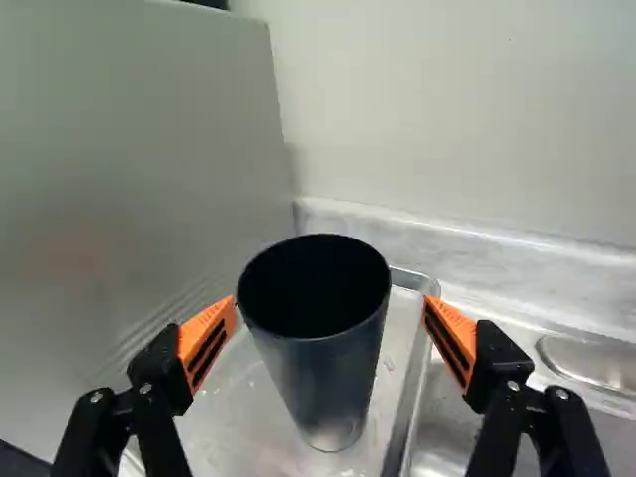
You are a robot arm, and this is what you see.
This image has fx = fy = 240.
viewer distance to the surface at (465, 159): 30cm
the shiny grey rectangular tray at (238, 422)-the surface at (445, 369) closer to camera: the shiny grey rectangular tray at (238, 422)
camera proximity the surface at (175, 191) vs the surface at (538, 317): the surface at (175, 191)
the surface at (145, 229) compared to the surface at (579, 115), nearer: the surface at (145, 229)
